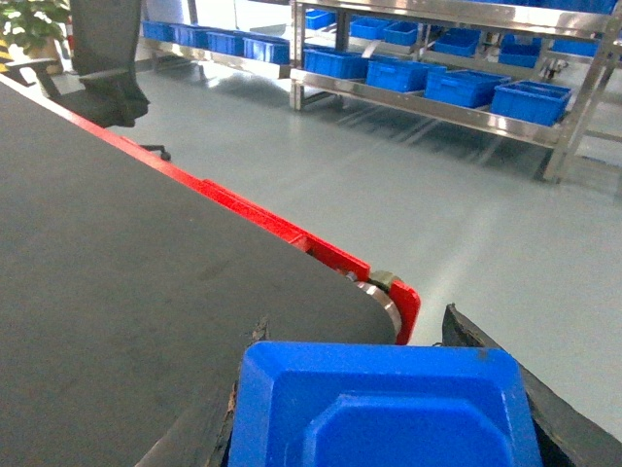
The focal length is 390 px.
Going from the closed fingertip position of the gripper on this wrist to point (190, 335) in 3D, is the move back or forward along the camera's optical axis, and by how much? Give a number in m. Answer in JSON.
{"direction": "forward", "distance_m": 0.283}

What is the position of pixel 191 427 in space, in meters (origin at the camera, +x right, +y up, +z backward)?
(-0.020, -0.029, -0.062)

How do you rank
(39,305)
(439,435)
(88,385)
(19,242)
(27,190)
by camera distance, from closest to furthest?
(439,435)
(88,385)
(39,305)
(19,242)
(27,190)

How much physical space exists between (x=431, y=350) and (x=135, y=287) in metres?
0.428

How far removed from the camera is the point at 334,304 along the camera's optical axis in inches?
16.85

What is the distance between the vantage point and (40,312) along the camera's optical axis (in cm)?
39.8

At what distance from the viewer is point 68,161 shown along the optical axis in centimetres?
68.7

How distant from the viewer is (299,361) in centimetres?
6.5

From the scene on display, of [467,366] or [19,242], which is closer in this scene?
[467,366]

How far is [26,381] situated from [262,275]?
0.771 ft

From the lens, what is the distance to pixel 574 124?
7.283 ft

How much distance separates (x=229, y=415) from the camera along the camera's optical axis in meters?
0.063

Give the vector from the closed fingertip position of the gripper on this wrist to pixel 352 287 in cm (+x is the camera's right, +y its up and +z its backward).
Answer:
(2.9, -2.8, -35.0)

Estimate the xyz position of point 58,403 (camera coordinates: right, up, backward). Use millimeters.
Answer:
(-213, -131, -319)

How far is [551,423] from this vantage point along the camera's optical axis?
62mm

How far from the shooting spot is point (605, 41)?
1.972m

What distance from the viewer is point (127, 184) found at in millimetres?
625

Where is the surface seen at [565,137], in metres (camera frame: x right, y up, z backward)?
(1.436, 0.619, -2.279)

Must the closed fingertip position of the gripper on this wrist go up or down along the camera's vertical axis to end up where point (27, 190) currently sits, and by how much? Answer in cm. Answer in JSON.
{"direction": "up", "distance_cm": 10.5}

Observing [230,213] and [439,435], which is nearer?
[439,435]

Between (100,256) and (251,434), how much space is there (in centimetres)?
48.8

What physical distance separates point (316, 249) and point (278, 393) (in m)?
0.460

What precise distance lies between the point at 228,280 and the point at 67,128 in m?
0.606

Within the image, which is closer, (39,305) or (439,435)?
(439,435)

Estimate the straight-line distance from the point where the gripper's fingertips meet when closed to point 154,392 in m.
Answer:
0.295

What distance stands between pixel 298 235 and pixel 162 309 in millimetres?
197

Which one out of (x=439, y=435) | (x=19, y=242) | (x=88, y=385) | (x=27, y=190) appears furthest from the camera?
(x=27, y=190)
